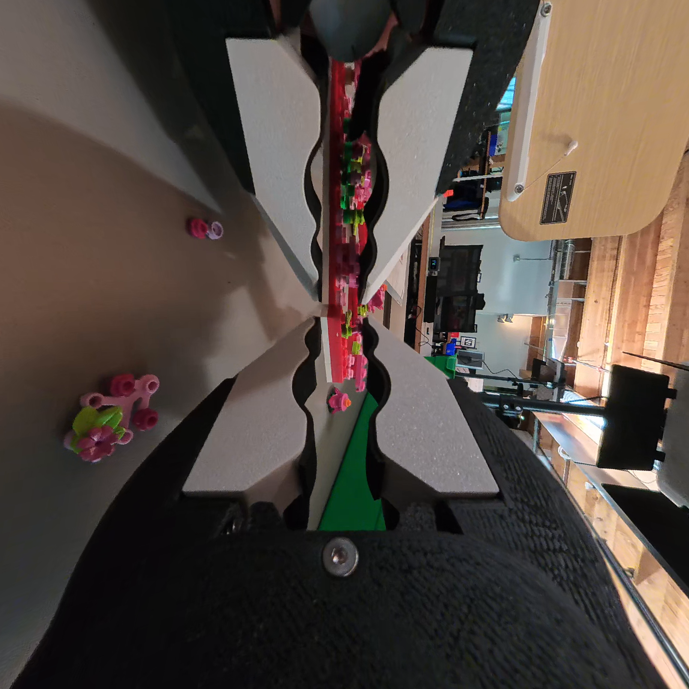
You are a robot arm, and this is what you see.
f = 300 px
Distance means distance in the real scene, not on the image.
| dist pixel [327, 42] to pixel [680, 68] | 0.58 m |
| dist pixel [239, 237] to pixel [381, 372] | 0.10 m |
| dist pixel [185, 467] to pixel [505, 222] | 0.55 m |
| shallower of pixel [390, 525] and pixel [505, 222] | pixel [390, 525] |
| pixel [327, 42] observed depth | 0.10 m |
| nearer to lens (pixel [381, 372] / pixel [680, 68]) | pixel [381, 372] |
